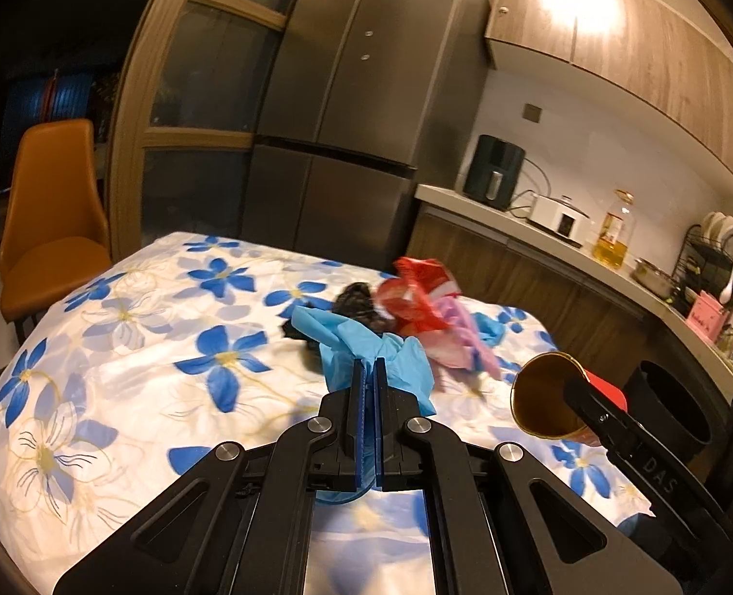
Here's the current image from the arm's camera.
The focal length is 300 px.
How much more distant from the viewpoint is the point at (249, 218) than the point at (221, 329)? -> 35.8 in
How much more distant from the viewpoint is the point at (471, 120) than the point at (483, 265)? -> 9.5 in
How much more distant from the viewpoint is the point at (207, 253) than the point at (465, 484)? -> 14.5 in
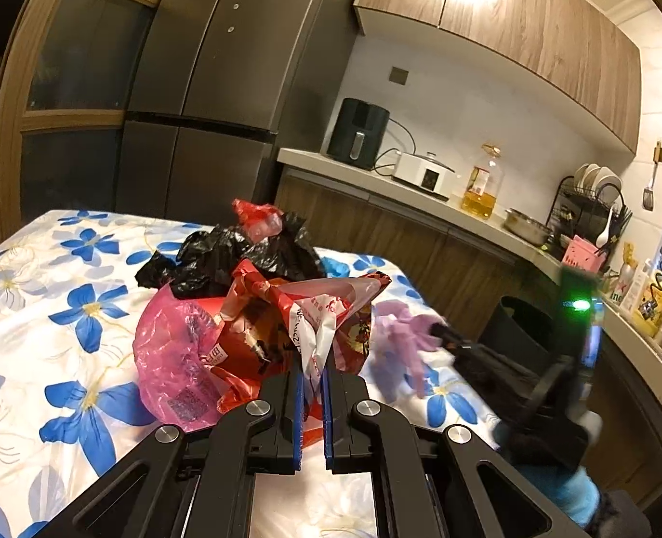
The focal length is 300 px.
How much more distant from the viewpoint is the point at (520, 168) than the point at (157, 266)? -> 39.8 in
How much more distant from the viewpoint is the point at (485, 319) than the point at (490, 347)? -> 23.5 in
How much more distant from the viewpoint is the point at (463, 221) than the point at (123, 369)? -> 28.4 in
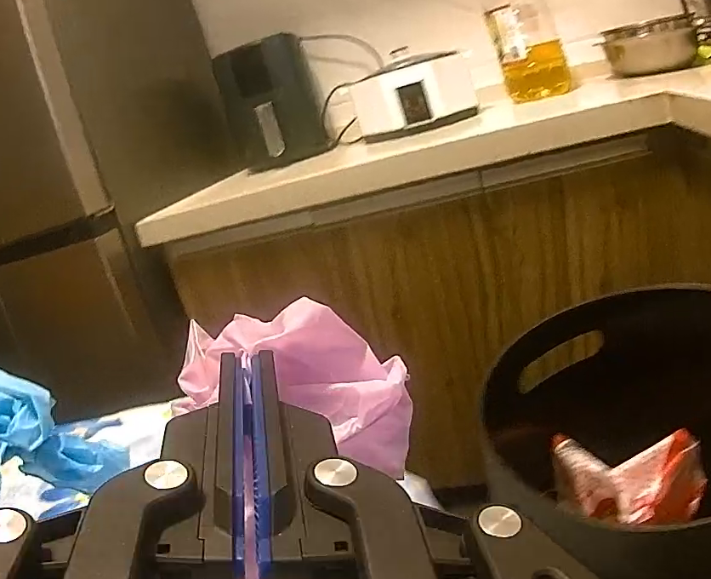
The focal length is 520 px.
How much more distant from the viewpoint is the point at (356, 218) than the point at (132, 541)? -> 32.0 in
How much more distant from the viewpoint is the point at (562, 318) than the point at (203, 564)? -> 11.7 in
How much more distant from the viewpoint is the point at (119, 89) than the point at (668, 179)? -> 8.5 in
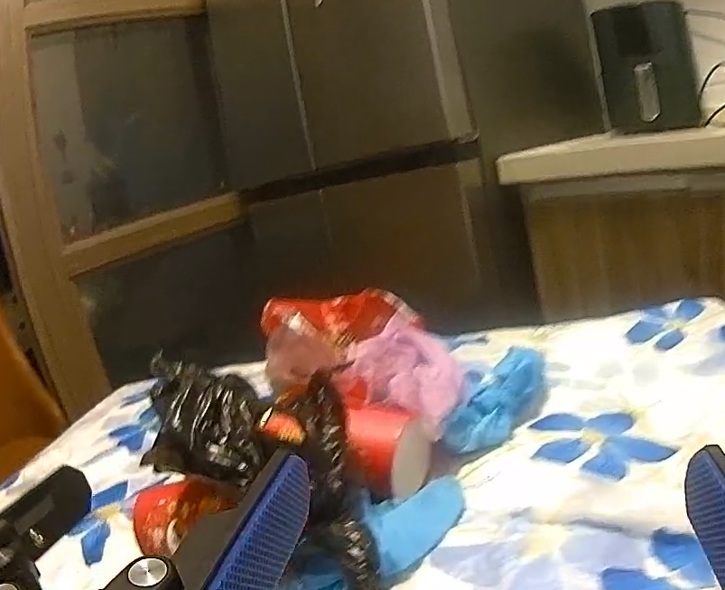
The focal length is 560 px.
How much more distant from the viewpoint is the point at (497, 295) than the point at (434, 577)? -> 29.1 in
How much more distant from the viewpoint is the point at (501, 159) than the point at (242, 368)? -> 12.4 in
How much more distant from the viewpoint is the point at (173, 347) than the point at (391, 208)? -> 13.4 in
